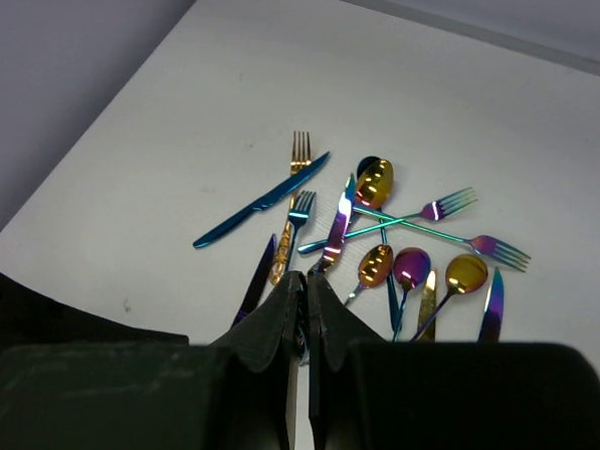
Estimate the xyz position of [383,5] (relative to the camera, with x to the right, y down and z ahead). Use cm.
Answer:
(12.7, -33.5, 59.8)

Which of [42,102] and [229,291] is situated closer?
[229,291]

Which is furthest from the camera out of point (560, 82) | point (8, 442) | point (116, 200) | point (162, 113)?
point (162, 113)

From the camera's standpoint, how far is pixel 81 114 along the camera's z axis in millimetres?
668

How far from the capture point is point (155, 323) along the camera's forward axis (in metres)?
0.496

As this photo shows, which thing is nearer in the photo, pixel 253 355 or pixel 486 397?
pixel 486 397

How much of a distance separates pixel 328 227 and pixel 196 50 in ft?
1.312

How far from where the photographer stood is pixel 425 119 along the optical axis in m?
0.507

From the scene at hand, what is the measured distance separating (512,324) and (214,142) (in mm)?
445

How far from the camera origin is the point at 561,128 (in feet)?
1.502

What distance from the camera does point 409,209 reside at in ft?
1.537

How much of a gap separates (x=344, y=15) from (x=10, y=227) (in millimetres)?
619

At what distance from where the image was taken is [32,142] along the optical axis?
626mm

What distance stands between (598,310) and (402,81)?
35.4 centimetres

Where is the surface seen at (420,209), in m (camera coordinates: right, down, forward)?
(0.142, -0.018, 0.465)

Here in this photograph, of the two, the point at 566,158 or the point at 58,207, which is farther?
the point at 58,207

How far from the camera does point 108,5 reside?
0.622 m

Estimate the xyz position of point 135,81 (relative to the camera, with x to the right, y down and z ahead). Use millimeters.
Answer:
(-280, -243, 670)

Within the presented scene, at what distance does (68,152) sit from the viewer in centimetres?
65.0

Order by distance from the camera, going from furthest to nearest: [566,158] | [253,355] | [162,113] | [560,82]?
[162,113] > [560,82] > [566,158] > [253,355]

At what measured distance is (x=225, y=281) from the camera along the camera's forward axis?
1.616 ft

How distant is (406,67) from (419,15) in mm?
99

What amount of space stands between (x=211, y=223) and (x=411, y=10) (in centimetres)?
42.7
